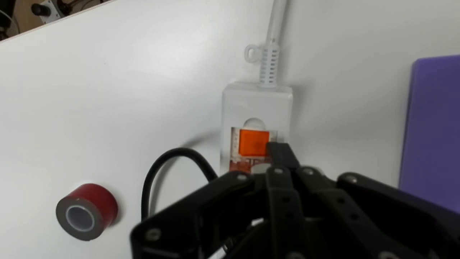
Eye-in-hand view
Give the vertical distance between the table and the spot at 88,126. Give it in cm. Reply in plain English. Its height is 0.0 centimeters.
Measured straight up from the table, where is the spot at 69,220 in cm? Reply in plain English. It's 2.5 centimeters up.
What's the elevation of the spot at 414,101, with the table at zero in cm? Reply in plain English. Its height is 0.0 centimeters.
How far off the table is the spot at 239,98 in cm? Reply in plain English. Its height is 4.1 centimeters.
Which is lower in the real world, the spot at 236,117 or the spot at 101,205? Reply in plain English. It's the spot at 101,205.
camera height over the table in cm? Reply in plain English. It's 21.6 centimeters up.
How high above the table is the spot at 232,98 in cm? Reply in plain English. Its height is 4.1 centimeters.
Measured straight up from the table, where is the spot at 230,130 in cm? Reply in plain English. It's 4.3 centimeters up.
